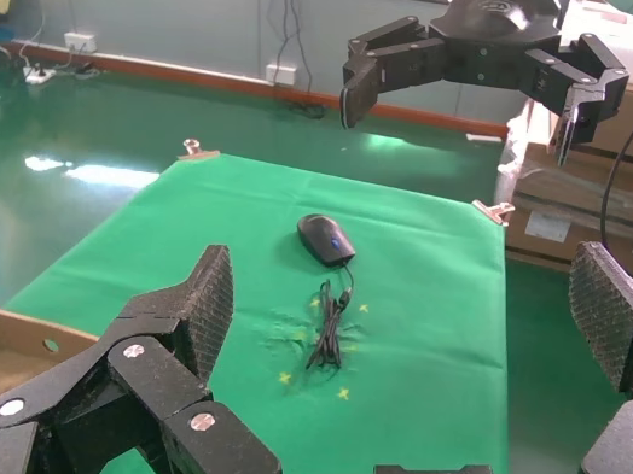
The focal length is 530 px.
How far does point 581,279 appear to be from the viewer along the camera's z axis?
0.141 metres

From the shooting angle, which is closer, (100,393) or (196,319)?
(100,393)

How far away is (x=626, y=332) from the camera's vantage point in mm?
116

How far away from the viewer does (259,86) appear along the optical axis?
3.003 meters

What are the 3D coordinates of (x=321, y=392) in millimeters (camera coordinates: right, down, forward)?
(7, 160, 544)

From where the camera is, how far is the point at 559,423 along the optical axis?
53.33 inches

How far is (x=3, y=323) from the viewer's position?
0.561 m

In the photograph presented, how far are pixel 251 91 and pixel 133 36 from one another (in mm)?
737

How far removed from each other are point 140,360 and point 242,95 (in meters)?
3.119

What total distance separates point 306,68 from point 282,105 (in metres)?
0.266

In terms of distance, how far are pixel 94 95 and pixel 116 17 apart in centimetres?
46.0

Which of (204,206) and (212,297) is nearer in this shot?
(212,297)

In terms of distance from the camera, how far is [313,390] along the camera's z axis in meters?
0.546

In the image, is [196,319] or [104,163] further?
[104,163]

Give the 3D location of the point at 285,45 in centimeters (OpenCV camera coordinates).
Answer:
(-15.8, -102.7, 282.6)

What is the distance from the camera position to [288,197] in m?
0.855

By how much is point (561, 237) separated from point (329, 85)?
1.588 meters

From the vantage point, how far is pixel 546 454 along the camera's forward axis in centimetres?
128.9

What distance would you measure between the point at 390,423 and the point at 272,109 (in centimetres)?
263.1

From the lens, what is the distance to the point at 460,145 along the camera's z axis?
2.681 meters

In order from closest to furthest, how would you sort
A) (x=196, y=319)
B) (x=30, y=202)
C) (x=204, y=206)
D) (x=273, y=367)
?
(x=196, y=319)
(x=273, y=367)
(x=204, y=206)
(x=30, y=202)

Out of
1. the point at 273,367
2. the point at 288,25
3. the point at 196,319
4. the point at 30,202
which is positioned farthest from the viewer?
the point at 288,25

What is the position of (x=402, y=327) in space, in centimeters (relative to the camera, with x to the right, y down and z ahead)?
(10.3, 10.7, 61.7)
